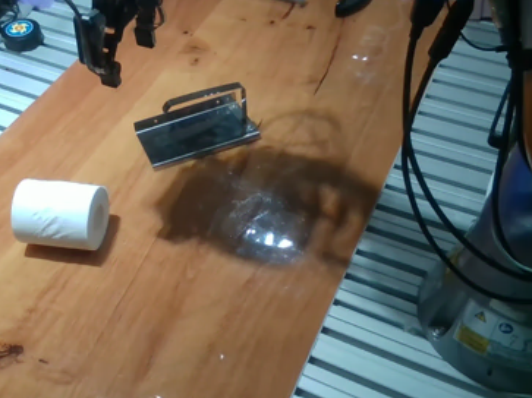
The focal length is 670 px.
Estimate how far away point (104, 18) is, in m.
0.745
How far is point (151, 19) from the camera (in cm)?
84.2
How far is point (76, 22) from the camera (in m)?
0.731
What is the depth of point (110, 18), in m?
0.751
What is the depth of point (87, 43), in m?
0.742
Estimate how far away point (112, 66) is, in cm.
78.4
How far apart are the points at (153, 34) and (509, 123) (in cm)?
46.3
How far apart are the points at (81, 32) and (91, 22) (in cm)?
1.9
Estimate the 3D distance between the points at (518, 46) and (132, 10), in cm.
44.1
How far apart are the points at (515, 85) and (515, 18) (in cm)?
5.1
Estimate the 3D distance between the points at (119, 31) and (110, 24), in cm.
1.3
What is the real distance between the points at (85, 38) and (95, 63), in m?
0.030
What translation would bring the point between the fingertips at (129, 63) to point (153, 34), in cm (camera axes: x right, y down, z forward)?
2.8, -3.9, 0.8
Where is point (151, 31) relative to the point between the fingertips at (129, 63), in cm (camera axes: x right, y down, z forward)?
2.7, -4.1, 0.4
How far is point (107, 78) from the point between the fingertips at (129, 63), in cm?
5.9
